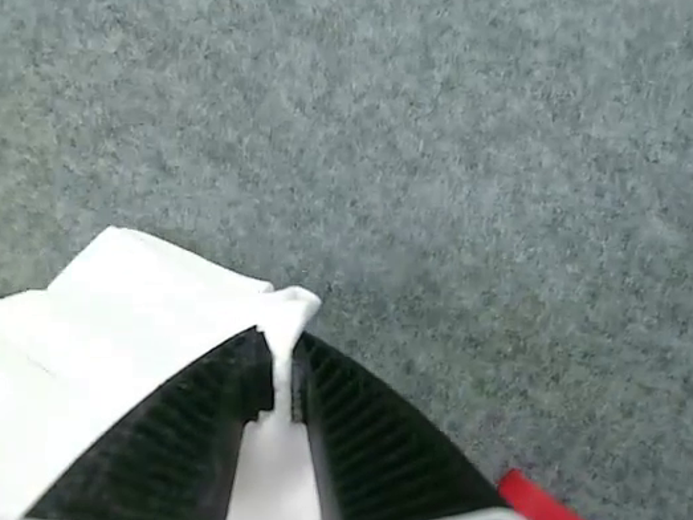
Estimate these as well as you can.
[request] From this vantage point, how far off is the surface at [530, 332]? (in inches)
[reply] ~8.2 inches
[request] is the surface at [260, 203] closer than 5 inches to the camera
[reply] no
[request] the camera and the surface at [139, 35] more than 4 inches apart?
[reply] yes
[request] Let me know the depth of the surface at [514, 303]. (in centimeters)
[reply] ~20.8 centimeters
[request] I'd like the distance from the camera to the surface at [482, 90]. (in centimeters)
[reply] ~21.1 centimeters
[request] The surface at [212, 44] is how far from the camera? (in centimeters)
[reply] ~19.6 centimeters
